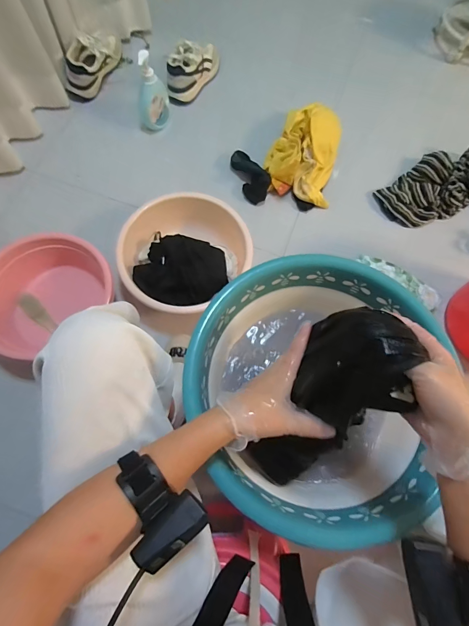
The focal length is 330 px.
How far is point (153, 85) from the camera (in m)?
0.949
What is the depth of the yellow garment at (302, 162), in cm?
96.1
